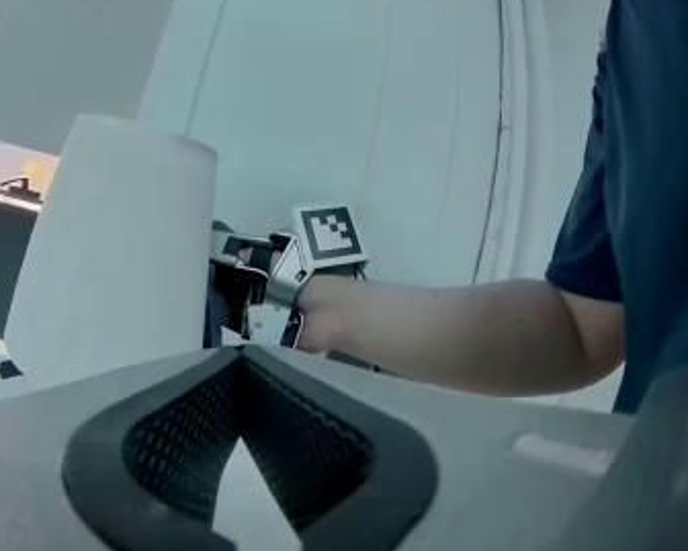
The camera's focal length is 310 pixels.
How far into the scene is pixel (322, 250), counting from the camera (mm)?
292 millimetres

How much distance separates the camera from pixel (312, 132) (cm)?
64.9 centimetres

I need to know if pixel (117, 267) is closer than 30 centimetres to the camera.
yes

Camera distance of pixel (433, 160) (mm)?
880 millimetres

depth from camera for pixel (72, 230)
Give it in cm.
14.2 centimetres

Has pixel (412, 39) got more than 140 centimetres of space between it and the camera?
no

